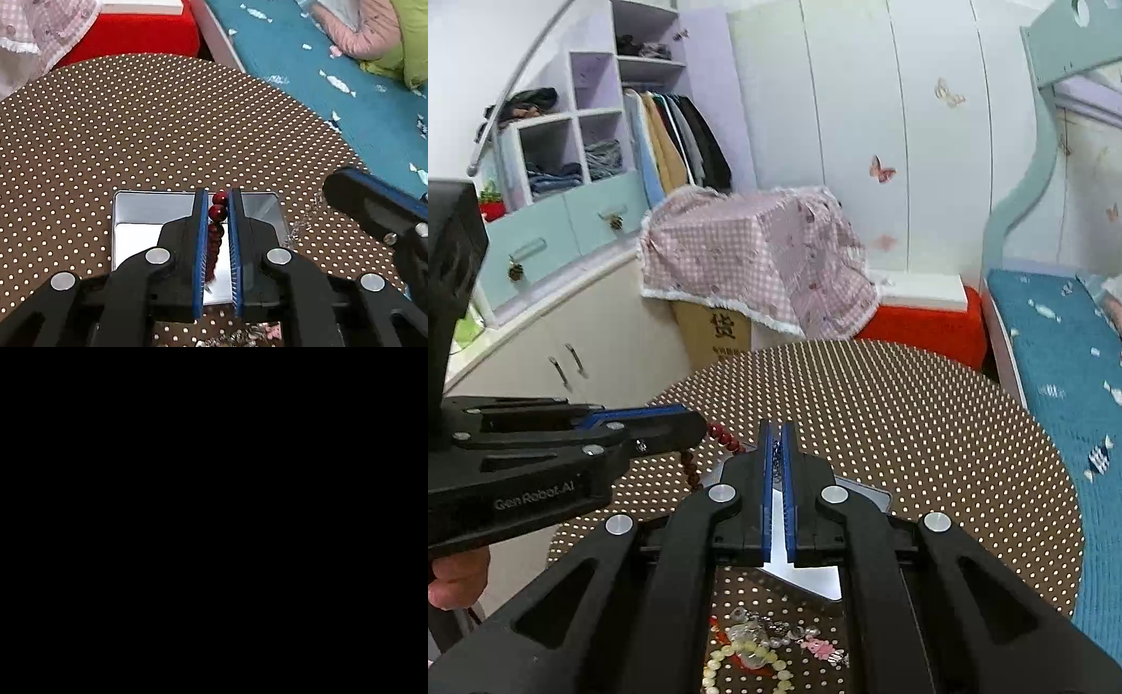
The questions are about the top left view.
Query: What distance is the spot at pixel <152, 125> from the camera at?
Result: Approximately 0.375 m.
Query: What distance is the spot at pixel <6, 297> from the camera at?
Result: Approximately 0.216 m.
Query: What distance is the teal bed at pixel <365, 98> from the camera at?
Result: Approximately 1.073 m.
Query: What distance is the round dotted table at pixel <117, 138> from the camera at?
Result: Approximately 0.349 m.
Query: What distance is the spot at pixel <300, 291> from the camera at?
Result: Approximately 0.071 m.
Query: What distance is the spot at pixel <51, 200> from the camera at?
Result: Approximately 0.283 m.
